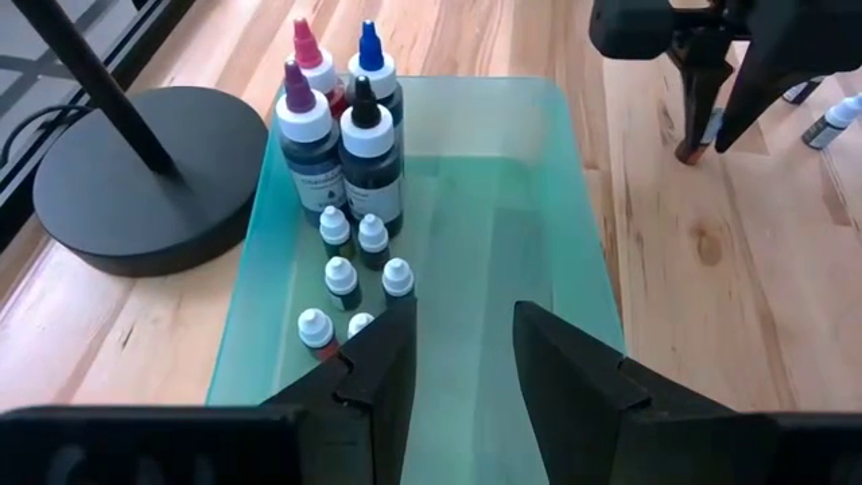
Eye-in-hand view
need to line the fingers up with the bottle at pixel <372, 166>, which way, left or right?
Left
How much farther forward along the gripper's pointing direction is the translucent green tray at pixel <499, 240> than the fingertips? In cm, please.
19.3 cm
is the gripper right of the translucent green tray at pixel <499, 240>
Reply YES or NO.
NO
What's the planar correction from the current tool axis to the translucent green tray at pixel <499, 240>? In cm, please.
3.5 cm right, 4.5 cm down
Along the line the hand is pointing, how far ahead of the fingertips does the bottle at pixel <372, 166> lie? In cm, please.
14.3 cm
